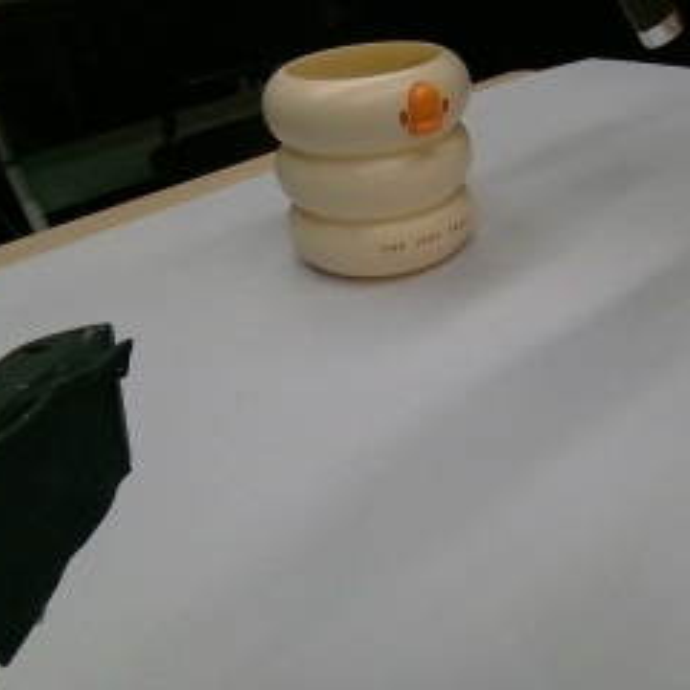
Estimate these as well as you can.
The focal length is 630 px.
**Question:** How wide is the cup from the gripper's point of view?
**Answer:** 0.096 metres

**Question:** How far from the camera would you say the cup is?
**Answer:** 0.274 metres

